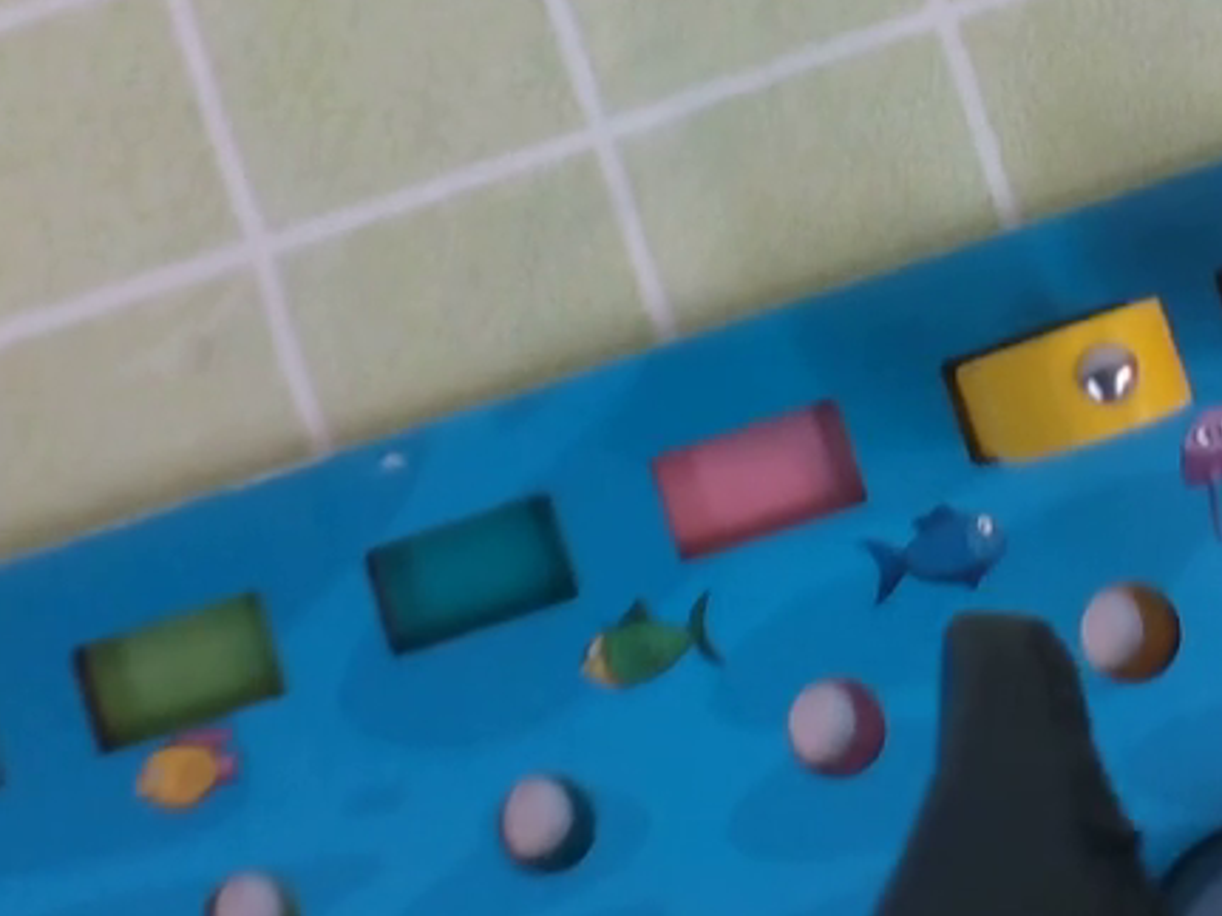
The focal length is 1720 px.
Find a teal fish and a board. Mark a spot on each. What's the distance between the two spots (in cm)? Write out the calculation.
Teal fish: at (642, 648), depth ≈ 22.0 cm
Board: at (508, 721), depth ≈ 22.1 cm
Offset in the image plane ≈ 1.9 cm
Depth offset = 22.1 - 22.0 = 0.1 cm
Distance = √(offset in the image plane² + depth offset²) = √(1.9² + 0.1²) = 1.9 cm
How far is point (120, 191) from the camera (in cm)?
23.4
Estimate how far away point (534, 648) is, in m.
0.221
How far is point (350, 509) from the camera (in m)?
0.223
